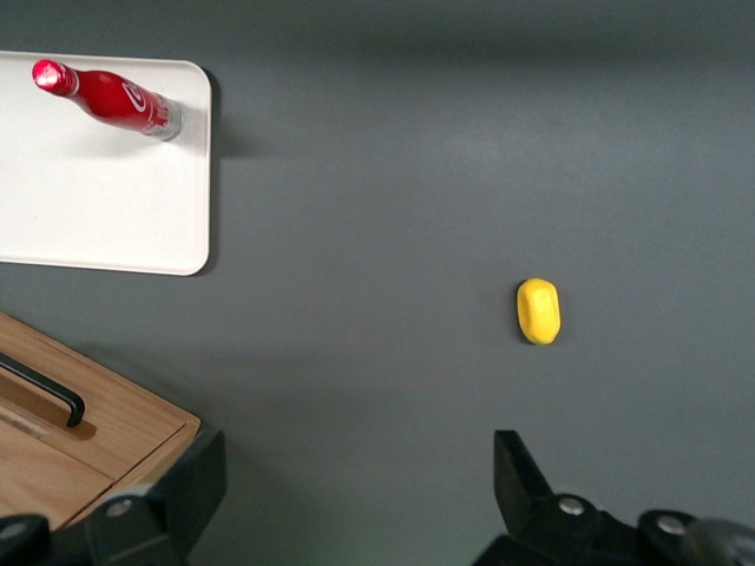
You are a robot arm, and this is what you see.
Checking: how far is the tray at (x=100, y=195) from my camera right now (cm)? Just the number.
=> 58.6
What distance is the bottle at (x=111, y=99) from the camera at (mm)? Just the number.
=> 446
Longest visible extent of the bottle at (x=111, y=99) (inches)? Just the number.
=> 6.9
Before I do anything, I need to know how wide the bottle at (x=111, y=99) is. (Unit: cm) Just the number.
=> 4.9
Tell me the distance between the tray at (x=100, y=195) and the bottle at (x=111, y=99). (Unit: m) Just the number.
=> 0.184
